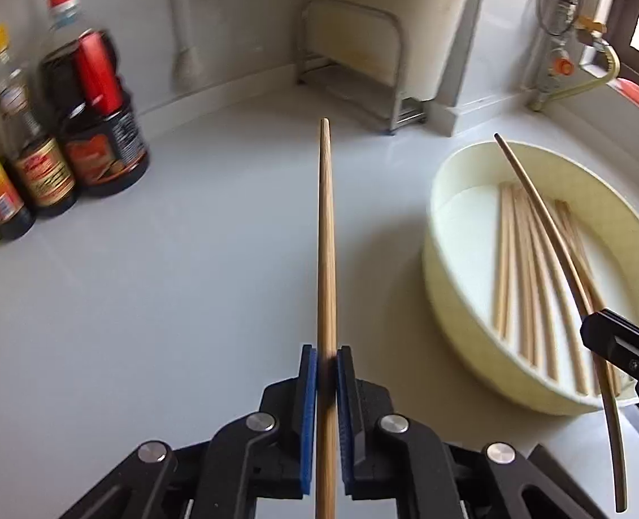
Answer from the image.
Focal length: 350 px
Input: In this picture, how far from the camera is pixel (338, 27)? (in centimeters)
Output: Maybe 42 cm.
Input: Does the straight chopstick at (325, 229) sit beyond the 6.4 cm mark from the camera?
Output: yes
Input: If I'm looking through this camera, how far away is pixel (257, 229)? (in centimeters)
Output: 34 cm from the camera.
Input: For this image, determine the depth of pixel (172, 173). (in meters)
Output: Depth: 0.40 m.
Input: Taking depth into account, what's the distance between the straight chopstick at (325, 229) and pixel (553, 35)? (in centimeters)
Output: It's about 60 cm.
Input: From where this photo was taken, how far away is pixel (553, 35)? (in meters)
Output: 0.40 m from the camera.
